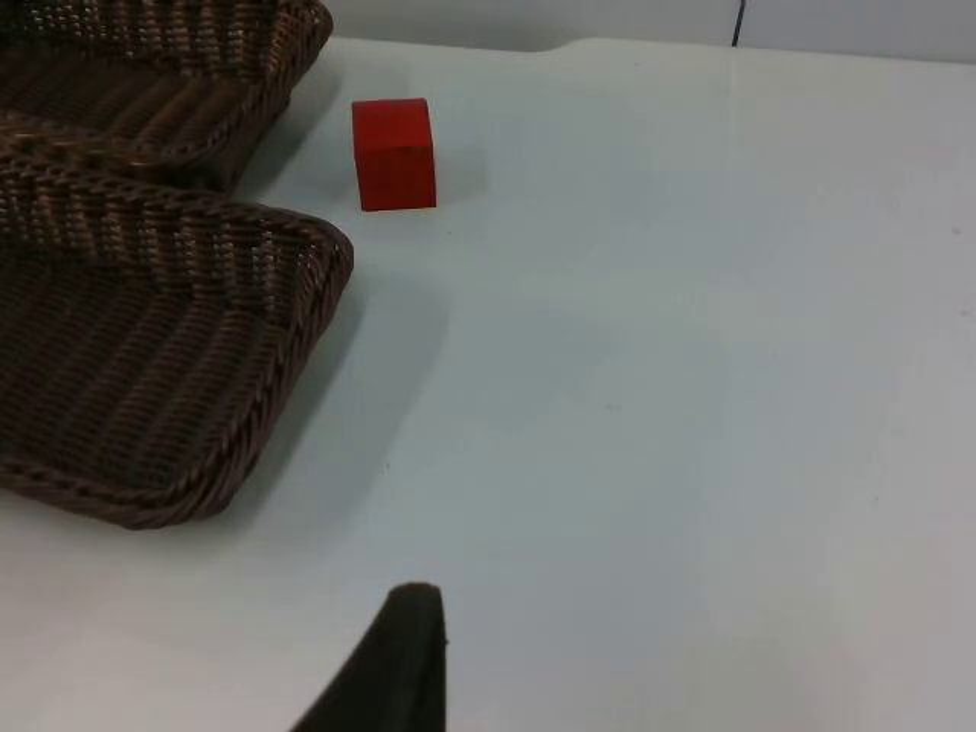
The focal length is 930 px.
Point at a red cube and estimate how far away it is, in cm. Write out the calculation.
Location: (391, 130)
Endpoints: (391, 101), (397, 208)
Size in pixels = sqrt((397 - 391)^2 + (208 - 101)^2) = 107 px
Actual size: about 6.5 cm
Depth = focal length * actual size / size in pixels = 930 * 6.5 / 107 = 56.5 cm
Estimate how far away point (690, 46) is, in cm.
72.5
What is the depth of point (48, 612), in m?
0.418
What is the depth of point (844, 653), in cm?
40.2
